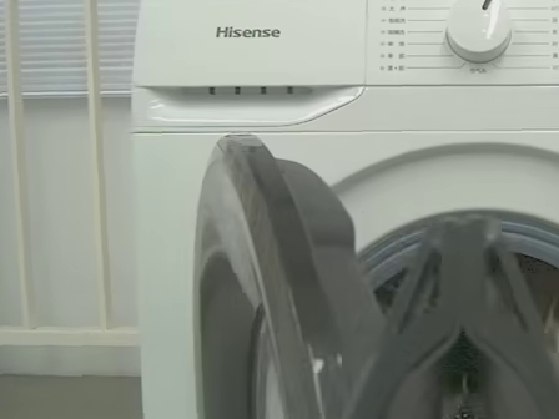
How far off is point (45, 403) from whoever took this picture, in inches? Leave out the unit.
58.0
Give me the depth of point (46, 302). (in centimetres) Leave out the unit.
141.3
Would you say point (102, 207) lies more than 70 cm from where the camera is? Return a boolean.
True
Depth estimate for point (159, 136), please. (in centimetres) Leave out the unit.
53.0
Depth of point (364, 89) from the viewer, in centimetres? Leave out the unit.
48.1
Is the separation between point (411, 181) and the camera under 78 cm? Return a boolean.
True
